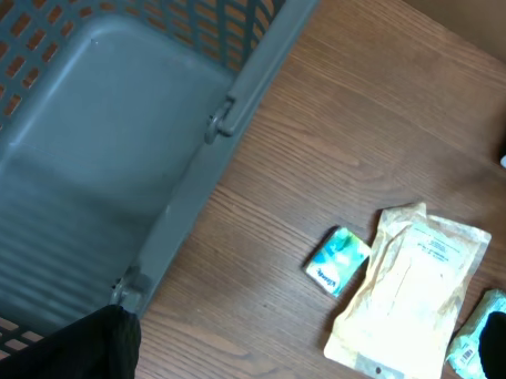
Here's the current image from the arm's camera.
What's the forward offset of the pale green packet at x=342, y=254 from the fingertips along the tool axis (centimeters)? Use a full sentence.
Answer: To be level with the pale green packet at x=342, y=254, the gripper must still advance 29.6 centimeters.
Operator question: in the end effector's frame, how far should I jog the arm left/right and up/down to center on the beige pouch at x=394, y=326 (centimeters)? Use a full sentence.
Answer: Aligning the claw with the beige pouch at x=394, y=326 in the gripper frame takes 10.8 centimeters to the right and 25.7 centimeters down.
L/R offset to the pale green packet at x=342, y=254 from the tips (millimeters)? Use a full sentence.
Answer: The lateral offset of the pale green packet at x=342, y=254 from the gripper fingertips is 45 millimeters to the right.
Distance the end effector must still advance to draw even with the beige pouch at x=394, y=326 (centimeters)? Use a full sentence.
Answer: Ignoring sideways offset, the beige pouch at x=394, y=326 is ahead of the fingertips along the gripper's axis by 25.4 centimeters.
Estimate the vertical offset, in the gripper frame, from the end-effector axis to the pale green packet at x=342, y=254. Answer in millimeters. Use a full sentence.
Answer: For the arm to point straight at the pale green packet at x=342, y=254, its up/down shift in the gripper's own frame is 180 millimeters down.
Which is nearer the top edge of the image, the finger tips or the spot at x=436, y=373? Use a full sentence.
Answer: The finger tips are closer to the top edge than the spot at x=436, y=373.
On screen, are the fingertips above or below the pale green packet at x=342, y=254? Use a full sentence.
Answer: In the shot, the fingertips are below the pale green packet at x=342, y=254.
